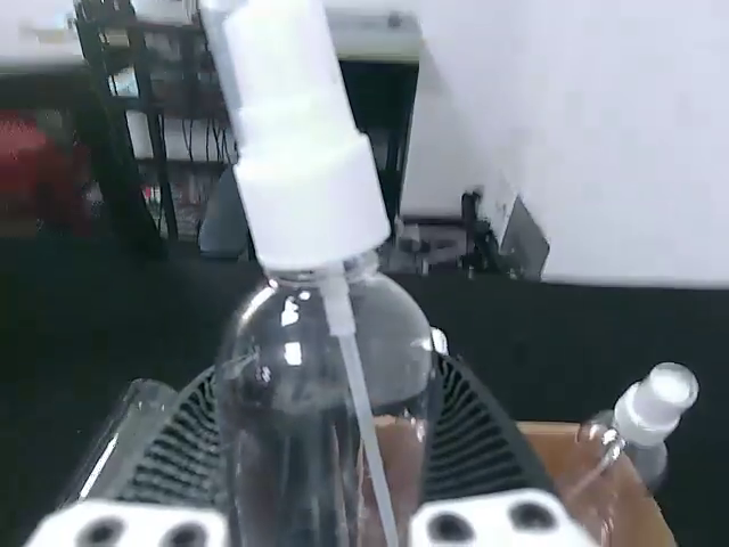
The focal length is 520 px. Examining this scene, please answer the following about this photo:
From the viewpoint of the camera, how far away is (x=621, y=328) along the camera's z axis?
43.3 cm

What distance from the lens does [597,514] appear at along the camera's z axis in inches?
10.95

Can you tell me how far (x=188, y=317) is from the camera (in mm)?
425

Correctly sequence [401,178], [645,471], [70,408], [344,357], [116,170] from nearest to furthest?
[344,357] < [645,471] < [70,408] < [116,170] < [401,178]

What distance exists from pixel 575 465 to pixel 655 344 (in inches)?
7.20

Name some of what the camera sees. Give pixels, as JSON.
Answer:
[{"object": "capped spray bottle", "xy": [291, 331]}]

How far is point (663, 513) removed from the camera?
313 mm

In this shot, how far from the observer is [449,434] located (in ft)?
0.324

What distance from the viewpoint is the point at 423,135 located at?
6.074 feet

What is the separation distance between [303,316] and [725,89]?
68.5 cm

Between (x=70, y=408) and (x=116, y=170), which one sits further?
(x=116, y=170)

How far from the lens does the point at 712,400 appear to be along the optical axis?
15.00 inches

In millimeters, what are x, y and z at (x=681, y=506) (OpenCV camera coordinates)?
(199, 146, 317)

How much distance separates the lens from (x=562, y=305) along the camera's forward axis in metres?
0.453

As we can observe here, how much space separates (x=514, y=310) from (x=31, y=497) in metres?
0.372

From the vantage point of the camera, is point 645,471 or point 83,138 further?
point 83,138

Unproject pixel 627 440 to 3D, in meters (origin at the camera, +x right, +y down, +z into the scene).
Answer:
(0.135, 0.086, 0.260)

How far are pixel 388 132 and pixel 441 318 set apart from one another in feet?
5.171
